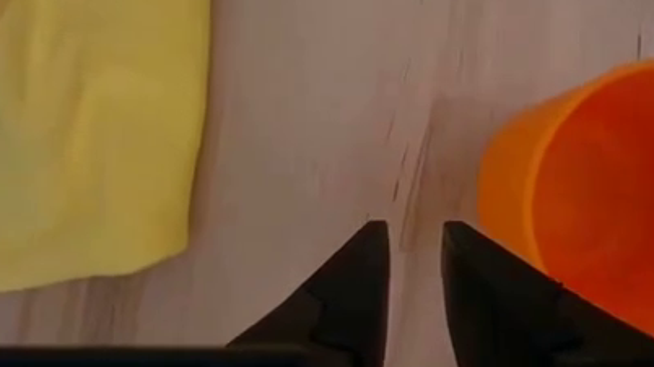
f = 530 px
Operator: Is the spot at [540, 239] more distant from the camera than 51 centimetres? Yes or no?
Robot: No.
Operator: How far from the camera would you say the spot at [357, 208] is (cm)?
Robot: Depth: 23.5 centimetres.
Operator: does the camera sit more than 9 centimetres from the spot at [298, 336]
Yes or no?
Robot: No.
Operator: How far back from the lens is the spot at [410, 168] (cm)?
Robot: Its depth is about 23.3 centimetres.
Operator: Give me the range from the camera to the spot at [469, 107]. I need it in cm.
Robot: Its depth is about 23.0 centimetres.
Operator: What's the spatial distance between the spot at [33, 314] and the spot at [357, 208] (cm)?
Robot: 15.2 centimetres
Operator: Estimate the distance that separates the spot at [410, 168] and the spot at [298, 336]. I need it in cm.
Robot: Just about 17.7 centimetres.
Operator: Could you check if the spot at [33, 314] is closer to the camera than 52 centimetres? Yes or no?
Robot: Yes.
